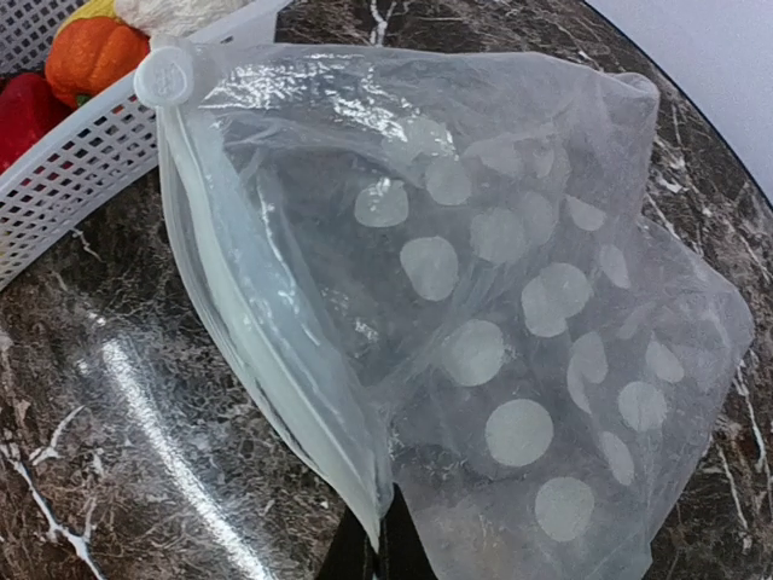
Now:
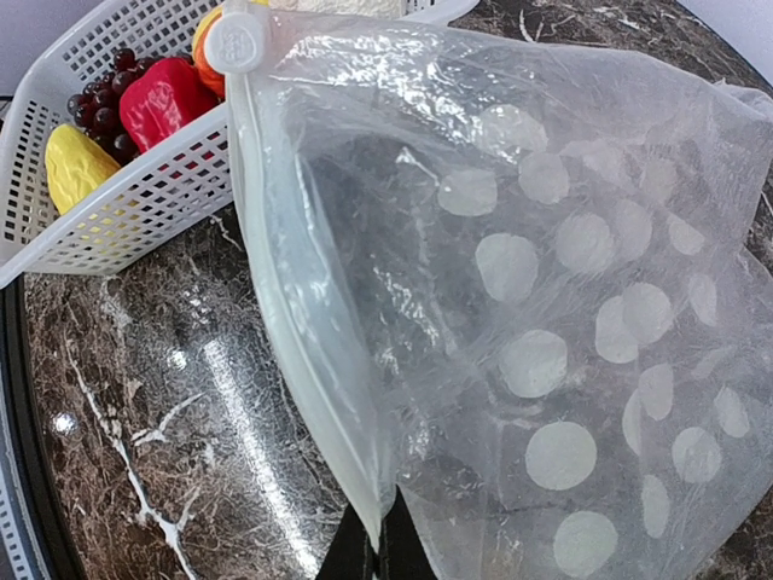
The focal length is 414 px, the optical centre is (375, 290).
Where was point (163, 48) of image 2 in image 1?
[24, 60]
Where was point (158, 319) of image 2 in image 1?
[36, 338]
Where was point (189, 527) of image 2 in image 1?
[93, 537]
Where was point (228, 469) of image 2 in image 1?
[116, 476]
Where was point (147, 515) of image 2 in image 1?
[56, 531]
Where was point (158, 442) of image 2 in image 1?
[53, 459]
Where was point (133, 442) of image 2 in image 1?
[31, 462]
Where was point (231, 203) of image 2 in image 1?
[94, 212]
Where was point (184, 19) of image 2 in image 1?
[42, 28]
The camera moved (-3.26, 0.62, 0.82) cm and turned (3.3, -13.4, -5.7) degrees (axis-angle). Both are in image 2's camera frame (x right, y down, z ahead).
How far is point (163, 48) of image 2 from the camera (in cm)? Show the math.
Same point in image 1: (24, 60)
Lens distortion: too large to triangulate
Depth ≈ 31.1 cm
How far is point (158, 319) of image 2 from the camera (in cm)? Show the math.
Same point in image 1: (36, 338)
Lens distortion: too large to triangulate
Depth ≈ 26.2 cm
